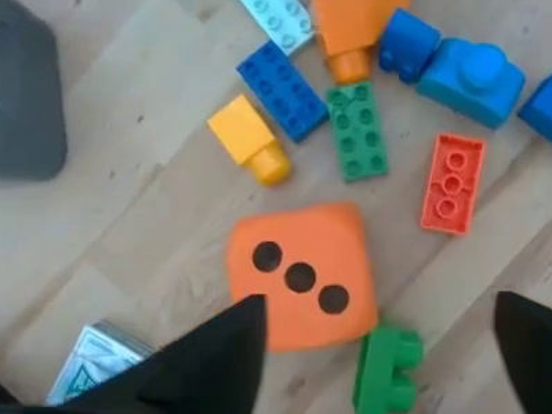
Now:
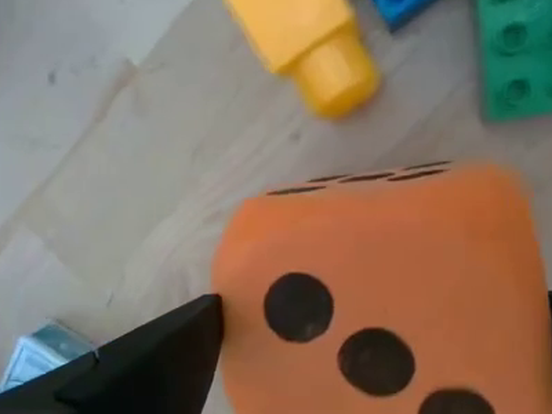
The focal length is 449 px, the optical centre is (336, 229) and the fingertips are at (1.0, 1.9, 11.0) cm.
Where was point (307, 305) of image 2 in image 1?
[270, 255]
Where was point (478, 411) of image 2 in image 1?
[342, 294]
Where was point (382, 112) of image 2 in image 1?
[295, 183]
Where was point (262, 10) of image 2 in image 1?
[233, 137]
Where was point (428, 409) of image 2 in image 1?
[322, 295]
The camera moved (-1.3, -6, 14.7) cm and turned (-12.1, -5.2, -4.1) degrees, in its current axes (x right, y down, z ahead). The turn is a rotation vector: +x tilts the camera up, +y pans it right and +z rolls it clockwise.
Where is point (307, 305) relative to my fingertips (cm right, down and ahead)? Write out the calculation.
Match in image 1: (270, 255)
Lens distortion: small
Corrected for the turn = (270, 255) rotated by (12.1, 5.2, 4.1) degrees = (313, 156)
Disparity in y = 156 - 305 = -149 px
Pixels from centre = 156 - 229 = -73 px
Depth = (focal length × move down - pixels from centre × move ahead) / disparity = (449 × (-6) - (-73) × 14.7) / (-149) = (-2694 - (-1073.1)) / (-149) = -1620.9 / (-149) = 10.9 cm
Right of the camera = (x - centre x) × depth / focal length = (307 - 336) × 10.9 / 449 = -0.7 cm
Down from the camera = (y - centre y) × depth / focal length = (305 - 229) × 10.9 / 449 = 1.8 cm
From the fingertips = (right, down, depth) - fingertips = (-0.7, 1.8, 10.9) - (1.0, 1.9, 11.0) = (-1.7, -0.1, -0.1) cm
Is that point where the fingertips would close? yes
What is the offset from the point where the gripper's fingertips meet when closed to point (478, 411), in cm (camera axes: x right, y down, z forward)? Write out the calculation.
Match in image 1: (342, 294)
Lens distortion: small
Corrected for the turn = (342, 294) rotated by (12.1, 5.2, 4.1) degrees = (382, 201)
Disparity in y = 201 - 411 = -210 px
Pixels from centre = 201 - 229 = -28 px
Depth = (focal length × move down - pixels from centre × move ahead) / disparity = (449 × (-6) - (-28) × 14.7) / (-210) = (-2694 - (-411.6)) / (-210) = -2282.4 / (-210) = 10.9 cm
Right of the camera = (x - centre x) × depth / focal length = (478 - 336) × 10.9 / 449 = 3.4 cm
Down from the camera = (y - centre y) × depth / focal length = (411 - 229) × 10.9 / 449 = 4.4 cm
From the fingertips = (right, down, depth) - fingertips = (3.4, 4.4, 10.9) - (1.0, 1.9, 11.0) = (2.4, 2.5, -0.1) cm
Is that point where the fingertips would close? no
